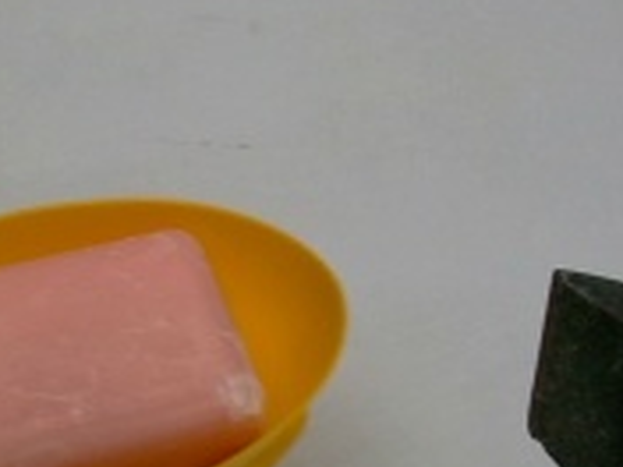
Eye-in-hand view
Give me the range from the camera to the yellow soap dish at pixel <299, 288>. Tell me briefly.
The yellow soap dish at pixel <299, 288> appears at a camera distance of 7.1 inches.
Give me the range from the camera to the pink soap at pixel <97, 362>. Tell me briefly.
The pink soap at pixel <97, 362> appears at a camera distance of 6.0 inches.
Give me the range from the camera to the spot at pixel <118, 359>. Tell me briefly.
The spot at pixel <118, 359> appears at a camera distance of 6.1 inches.
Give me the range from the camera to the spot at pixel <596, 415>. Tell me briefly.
The spot at pixel <596, 415> appears at a camera distance of 3.6 inches.
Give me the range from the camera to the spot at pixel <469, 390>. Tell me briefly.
The spot at pixel <469, 390> appears at a camera distance of 9.1 inches.
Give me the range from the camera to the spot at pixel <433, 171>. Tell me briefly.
The spot at pixel <433, 171> appears at a camera distance of 11.2 inches.
